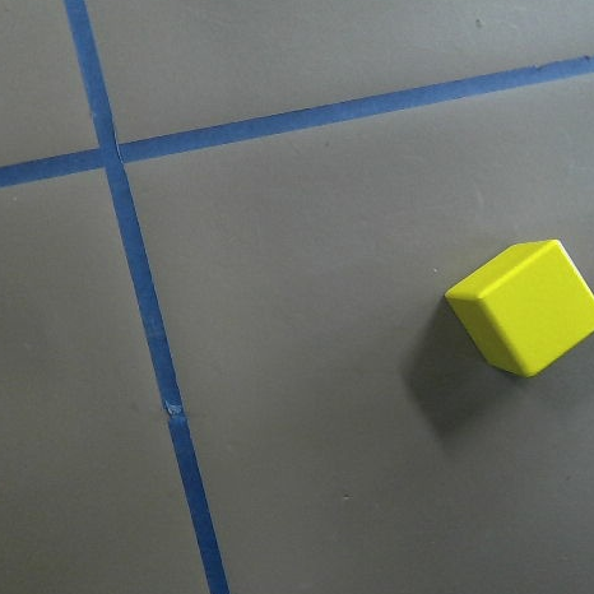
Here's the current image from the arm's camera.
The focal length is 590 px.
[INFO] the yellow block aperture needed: 2.5 in
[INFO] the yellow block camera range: 11.1 in
